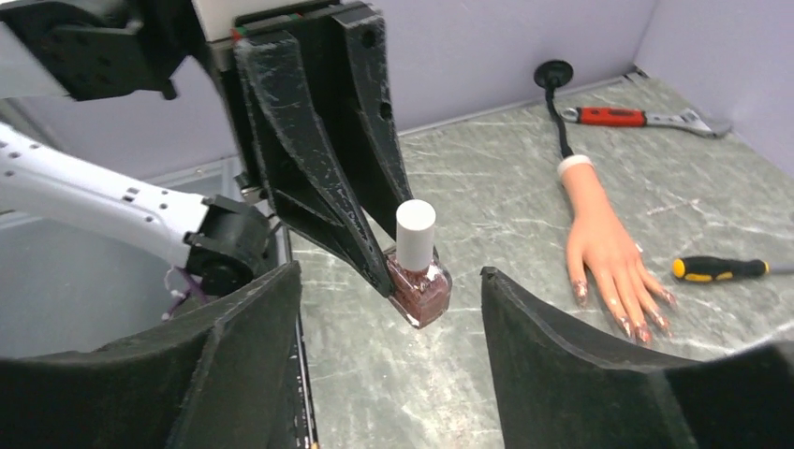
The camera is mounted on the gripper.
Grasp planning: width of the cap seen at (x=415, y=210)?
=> 1.5 centimeters.
